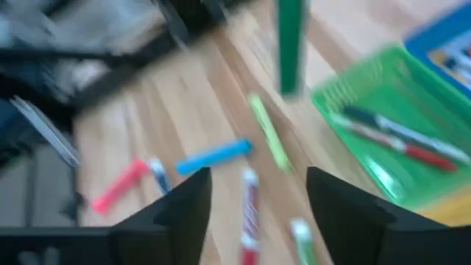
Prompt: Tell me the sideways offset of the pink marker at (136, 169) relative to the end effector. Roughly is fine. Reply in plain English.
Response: The lateral move that lines the hand up with the pink marker at (136, 169) is 18 cm left.

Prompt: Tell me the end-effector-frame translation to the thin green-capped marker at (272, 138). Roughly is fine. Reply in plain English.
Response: Using the gripper's own axes, the move from the fingertips to the thin green-capped marker at (272, 138) is 4 cm right, 6 cm down and 20 cm forward.

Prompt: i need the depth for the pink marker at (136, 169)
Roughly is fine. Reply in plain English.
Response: The pink marker at (136, 169) lies at roughly 40 cm from the camera.

